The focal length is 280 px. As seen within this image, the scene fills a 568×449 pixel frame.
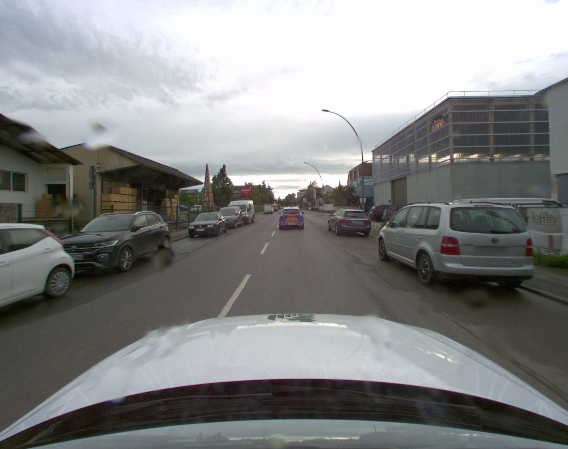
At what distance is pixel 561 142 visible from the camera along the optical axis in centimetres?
1833

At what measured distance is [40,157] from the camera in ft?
64.1

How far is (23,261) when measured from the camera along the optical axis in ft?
15.6

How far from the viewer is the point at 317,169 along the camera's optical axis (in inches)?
2136

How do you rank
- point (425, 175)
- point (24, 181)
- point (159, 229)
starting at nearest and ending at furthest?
1. point (159, 229)
2. point (24, 181)
3. point (425, 175)

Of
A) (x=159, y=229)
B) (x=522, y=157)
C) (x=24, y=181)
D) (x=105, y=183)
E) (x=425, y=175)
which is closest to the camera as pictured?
(x=159, y=229)

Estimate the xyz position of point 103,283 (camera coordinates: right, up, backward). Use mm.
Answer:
(-4003, -1285, -6490)

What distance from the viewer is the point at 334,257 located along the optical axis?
28.2ft

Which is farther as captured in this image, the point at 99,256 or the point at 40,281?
the point at 99,256

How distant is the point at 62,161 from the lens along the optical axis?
19975 mm

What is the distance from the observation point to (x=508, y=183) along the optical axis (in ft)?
93.3

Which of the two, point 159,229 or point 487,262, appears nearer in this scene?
point 487,262

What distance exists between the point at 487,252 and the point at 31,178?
25531mm

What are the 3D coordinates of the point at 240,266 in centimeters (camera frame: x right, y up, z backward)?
(-114, -107, -760)

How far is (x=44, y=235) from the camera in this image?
5.21 m

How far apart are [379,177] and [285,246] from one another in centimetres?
4853

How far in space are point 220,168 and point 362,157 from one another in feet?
100

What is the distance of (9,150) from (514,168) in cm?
4199

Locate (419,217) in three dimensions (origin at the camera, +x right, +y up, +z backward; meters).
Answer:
(2.88, 0.15, -6.00)

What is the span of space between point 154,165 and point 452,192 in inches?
1199

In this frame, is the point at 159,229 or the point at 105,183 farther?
the point at 105,183

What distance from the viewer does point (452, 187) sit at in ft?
94.6

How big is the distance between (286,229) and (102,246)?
42.4 feet
